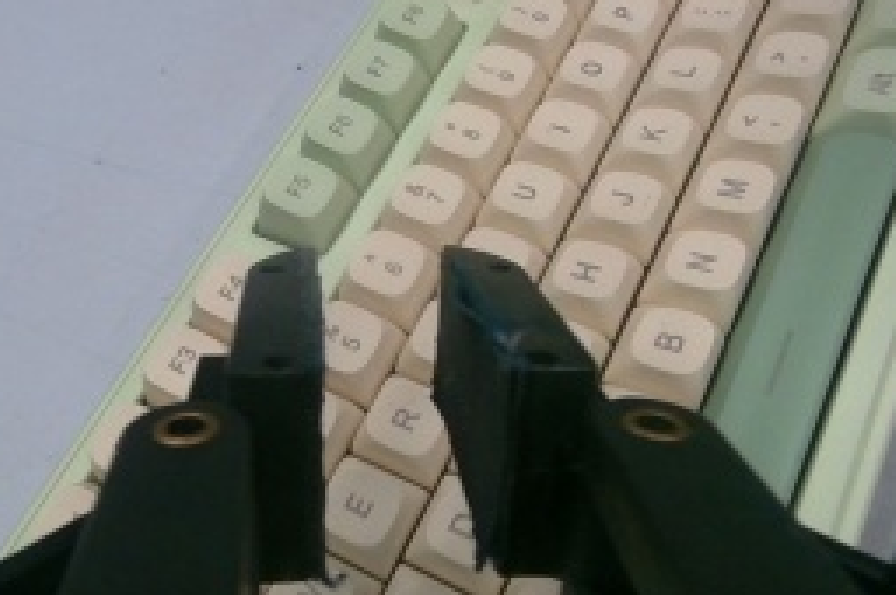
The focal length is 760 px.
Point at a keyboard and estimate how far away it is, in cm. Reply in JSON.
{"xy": [677, 120], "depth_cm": 16.1}
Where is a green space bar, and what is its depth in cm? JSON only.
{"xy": [778, 365], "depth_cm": 13.3}
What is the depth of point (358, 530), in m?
0.137
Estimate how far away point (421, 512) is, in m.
0.139
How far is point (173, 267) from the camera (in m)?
0.220
